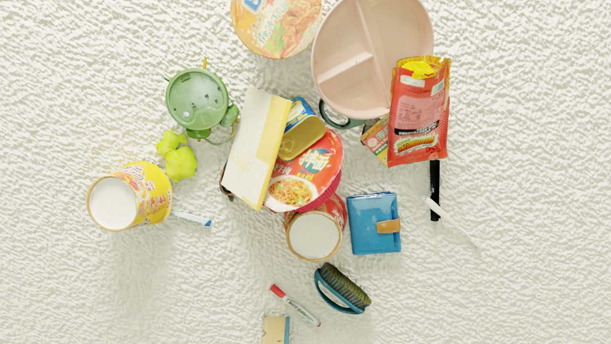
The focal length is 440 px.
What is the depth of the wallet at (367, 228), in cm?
91.7
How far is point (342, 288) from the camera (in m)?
0.928
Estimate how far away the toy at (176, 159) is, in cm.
88.6
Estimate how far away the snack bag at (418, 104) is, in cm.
79.3
